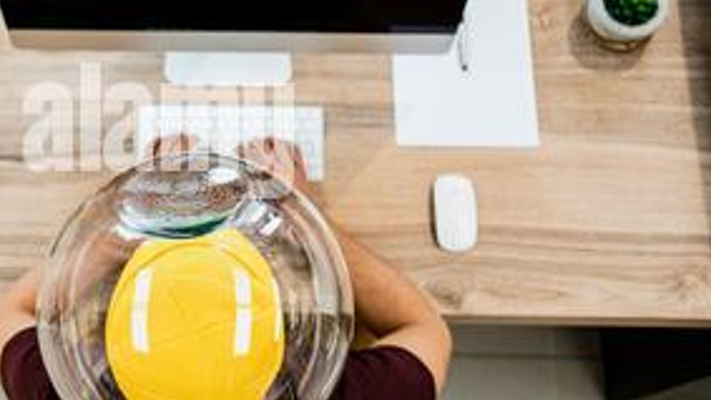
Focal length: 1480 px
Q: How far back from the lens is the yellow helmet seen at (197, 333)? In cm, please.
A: roughly 170.8 centimetres
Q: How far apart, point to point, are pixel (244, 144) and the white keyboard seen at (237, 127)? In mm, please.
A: roughly 34 millimetres
